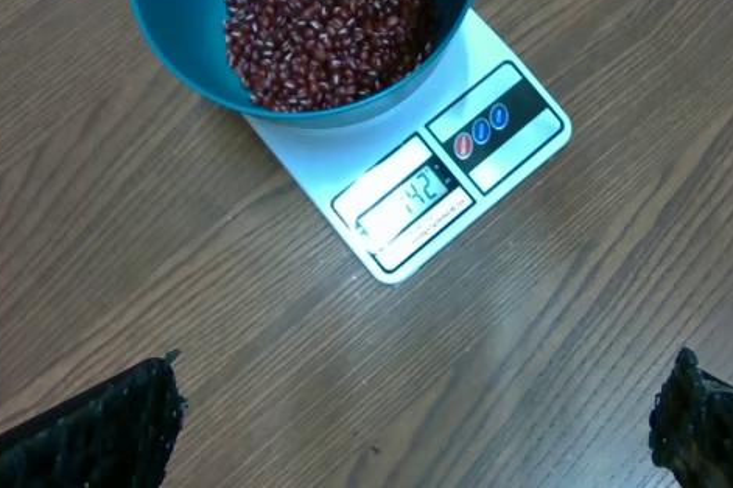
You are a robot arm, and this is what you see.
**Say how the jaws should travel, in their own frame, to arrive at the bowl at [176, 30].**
Measured from the fingertips in the end effector's frame, the bowl at [176, 30] lies 0.126 m to the left, 0.042 m up and 0.197 m forward.

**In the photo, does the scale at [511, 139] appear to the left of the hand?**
no

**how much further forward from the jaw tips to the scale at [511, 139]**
About 0.223 m along the axis.

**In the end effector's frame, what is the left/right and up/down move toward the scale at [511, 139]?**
It's 0.051 m to the right and 0.024 m down in the gripper's frame.

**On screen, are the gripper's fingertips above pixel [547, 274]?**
No.

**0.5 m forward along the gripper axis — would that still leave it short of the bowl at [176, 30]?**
no

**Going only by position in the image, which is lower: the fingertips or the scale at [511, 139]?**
The fingertips are lower in the image.

